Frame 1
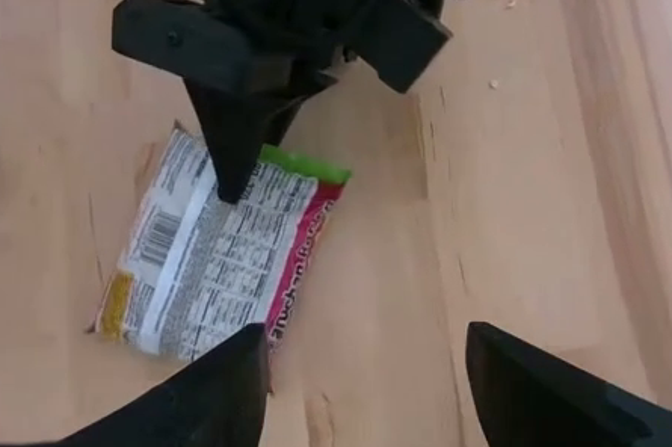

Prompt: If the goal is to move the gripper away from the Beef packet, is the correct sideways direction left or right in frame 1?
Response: right

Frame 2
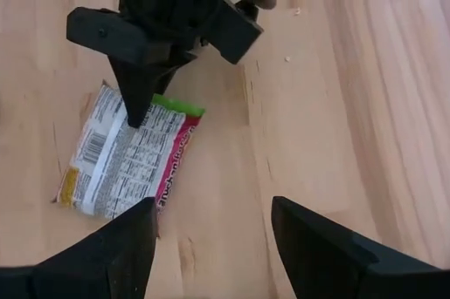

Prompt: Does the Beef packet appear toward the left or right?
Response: left

